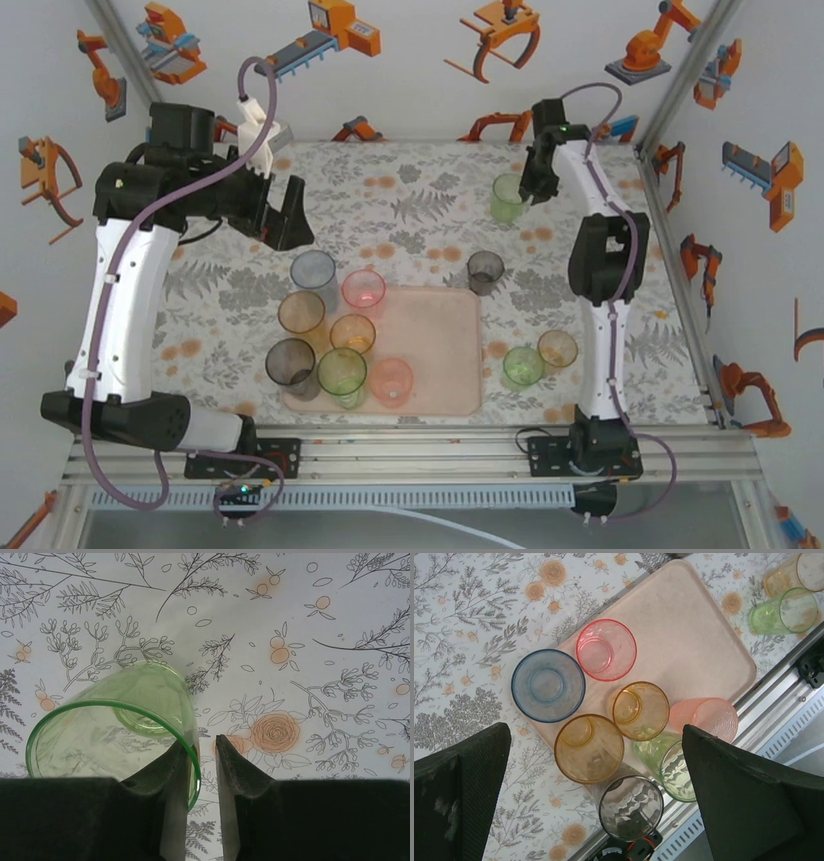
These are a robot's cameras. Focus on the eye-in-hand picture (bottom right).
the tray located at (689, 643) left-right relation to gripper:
Right
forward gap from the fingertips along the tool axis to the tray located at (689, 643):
308 millimetres
